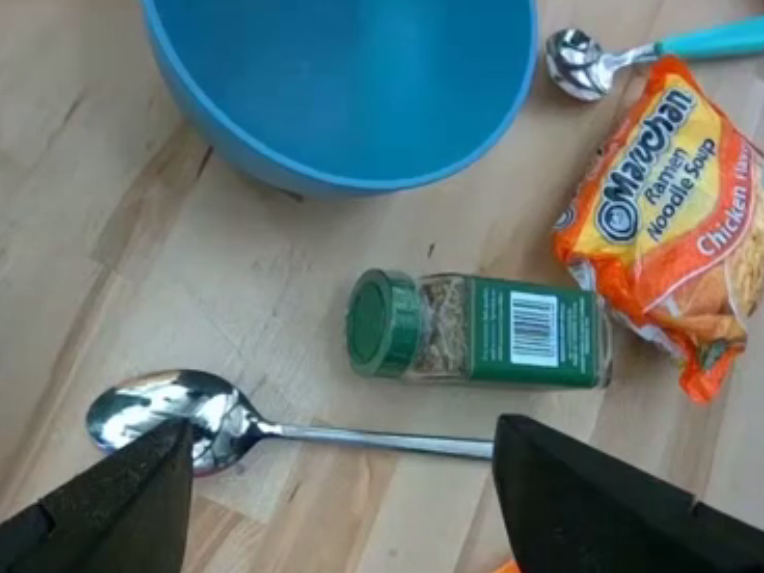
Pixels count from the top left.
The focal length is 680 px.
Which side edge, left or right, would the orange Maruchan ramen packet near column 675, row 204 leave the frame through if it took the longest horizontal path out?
left
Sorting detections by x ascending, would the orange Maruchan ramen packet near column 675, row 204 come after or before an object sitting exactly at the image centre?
after
